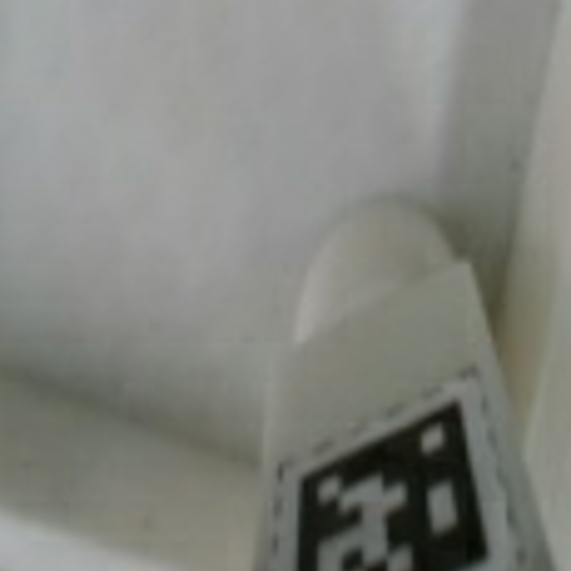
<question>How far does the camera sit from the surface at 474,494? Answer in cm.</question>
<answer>8.2 cm</answer>
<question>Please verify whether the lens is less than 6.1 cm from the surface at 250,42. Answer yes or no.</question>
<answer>No</answer>
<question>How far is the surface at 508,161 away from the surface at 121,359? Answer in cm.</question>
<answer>7.3 cm</answer>
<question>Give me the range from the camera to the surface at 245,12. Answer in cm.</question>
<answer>13.4 cm</answer>
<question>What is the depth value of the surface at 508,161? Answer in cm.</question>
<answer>13.7 cm</answer>
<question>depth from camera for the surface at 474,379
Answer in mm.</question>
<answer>95 mm</answer>
